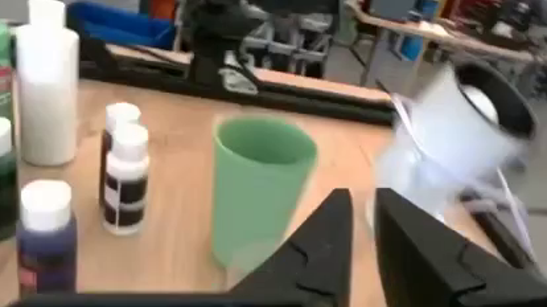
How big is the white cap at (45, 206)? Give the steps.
Actual size ≈ 3.2 cm
Edge pixels: (45, 180), (45, 232)
Size in pixels = 232 - 180 = 52 px
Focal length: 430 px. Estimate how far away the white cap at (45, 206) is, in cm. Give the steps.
Depth = focal length * actual size / size in pixels = 430 * 3.2 / 52 = 26.5 cm
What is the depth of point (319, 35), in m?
2.237
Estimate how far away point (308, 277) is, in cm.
6.3
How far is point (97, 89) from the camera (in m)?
0.608
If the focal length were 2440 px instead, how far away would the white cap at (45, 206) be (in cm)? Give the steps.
Depth = focal length * actual size / size in pixels = 2440 * 3.2 / 52 = 150.2 cm
